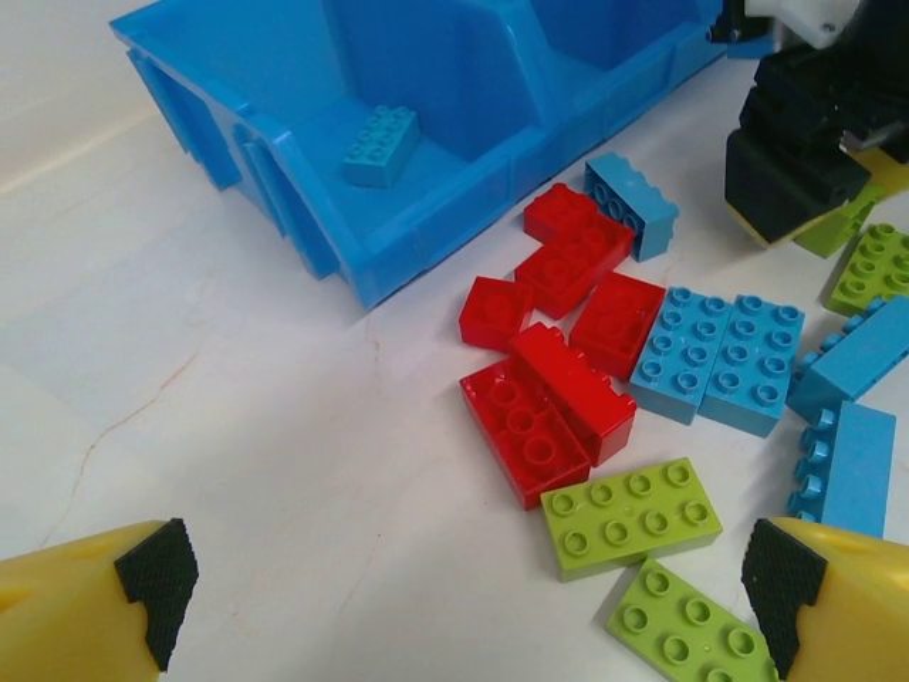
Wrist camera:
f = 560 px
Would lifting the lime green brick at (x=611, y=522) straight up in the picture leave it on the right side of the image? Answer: Yes
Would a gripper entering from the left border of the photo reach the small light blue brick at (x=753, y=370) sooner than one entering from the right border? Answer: No
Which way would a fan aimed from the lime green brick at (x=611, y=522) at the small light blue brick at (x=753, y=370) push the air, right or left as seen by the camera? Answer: Right
